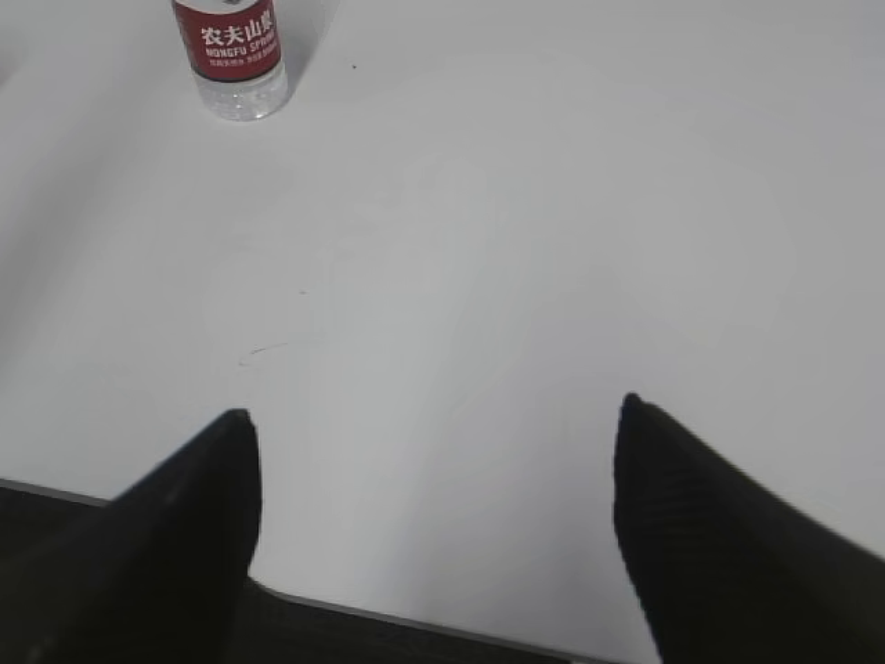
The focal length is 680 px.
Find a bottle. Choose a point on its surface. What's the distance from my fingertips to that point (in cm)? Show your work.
Where the fingertips would meet: pixel (439, 449), depth ~ 12.1 cm
Bottle: pixel (235, 54), depth ~ 45.6 cm
Ahead = object depth - fingertip depth = 45.6 - 12.1 = 33.5 cm
Right of the fingertips ~ -13.9 cm
Down from the fingertips ~ -19.4 cm
Straight-line distance = sqrt(ahead**2 + right**2 + down**2) = sqrt(33.5**2 + (-13.9)**2 + (-19.4)**2) = 41.1 cm
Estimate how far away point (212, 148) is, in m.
0.483
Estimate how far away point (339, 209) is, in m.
0.452
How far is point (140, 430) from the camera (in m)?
0.356
